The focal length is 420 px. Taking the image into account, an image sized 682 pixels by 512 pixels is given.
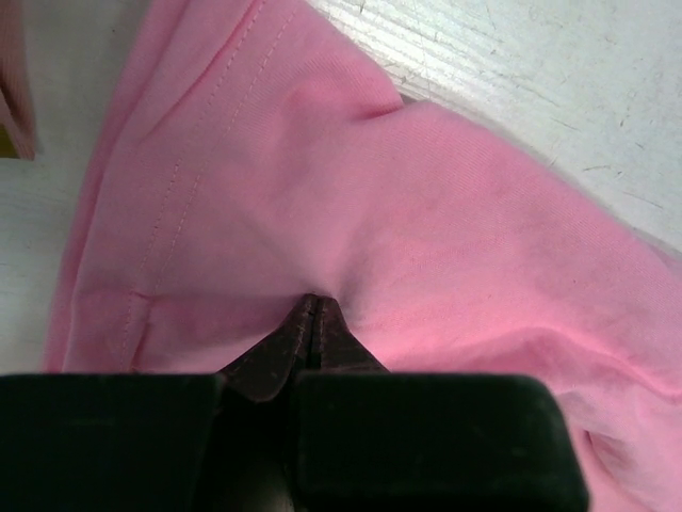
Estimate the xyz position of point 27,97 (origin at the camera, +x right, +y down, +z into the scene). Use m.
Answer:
(-0.075, -0.040, 0.101)

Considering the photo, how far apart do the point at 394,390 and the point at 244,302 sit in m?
0.118

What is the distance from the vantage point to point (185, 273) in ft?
0.454

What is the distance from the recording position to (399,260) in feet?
0.466

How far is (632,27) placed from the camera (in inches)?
4.96

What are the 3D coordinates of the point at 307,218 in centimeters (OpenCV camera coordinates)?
(-0.8, -1.3, 13.2)

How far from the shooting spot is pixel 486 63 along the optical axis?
0.123 metres

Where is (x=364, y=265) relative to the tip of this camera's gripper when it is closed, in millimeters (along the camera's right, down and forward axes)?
(16, -15, -8)

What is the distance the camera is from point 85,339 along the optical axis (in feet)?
0.442

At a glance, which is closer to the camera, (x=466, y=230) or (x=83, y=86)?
(x=83, y=86)

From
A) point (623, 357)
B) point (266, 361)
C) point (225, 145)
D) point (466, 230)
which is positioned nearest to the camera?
point (266, 361)

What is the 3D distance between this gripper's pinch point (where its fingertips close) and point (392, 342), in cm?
3.4

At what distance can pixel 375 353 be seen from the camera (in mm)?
165

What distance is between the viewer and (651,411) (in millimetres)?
187

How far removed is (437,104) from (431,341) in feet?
0.292

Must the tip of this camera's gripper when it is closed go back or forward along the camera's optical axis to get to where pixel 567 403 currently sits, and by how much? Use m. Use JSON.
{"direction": "forward", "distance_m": 0.030}

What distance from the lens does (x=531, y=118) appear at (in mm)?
134

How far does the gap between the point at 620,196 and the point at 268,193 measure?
131mm

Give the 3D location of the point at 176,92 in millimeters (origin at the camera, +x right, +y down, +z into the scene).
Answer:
(-42, -44, 110)

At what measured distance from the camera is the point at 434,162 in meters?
0.128

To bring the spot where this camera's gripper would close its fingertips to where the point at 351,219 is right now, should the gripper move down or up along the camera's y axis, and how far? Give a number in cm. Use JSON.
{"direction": "up", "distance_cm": 3.0}

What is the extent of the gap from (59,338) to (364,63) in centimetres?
12.8

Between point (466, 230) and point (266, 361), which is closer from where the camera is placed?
point (266, 361)

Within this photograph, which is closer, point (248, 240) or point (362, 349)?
point (362, 349)

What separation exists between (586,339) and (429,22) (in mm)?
140

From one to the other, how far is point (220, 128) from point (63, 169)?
4.5 cm

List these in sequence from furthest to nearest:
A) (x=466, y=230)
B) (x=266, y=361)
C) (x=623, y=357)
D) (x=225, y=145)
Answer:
(x=623, y=357) > (x=466, y=230) > (x=225, y=145) > (x=266, y=361)
